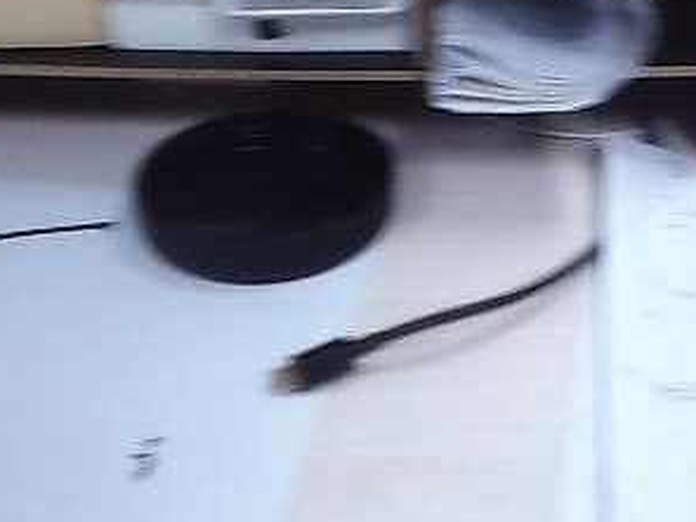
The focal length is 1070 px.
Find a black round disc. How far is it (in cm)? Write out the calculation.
Position in the image: (251, 199)
Endpoints: (138, 197), (388, 197)
Size in the image = 388 - 138 = 250 px
Physical size ≈ 9.3 cm
Distance = focal length * physical size / size in the image = 1070 * 9.3 / 250 = 39.8 cm
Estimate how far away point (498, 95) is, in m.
0.40
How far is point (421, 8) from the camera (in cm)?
43.0
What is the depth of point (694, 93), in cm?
47.2
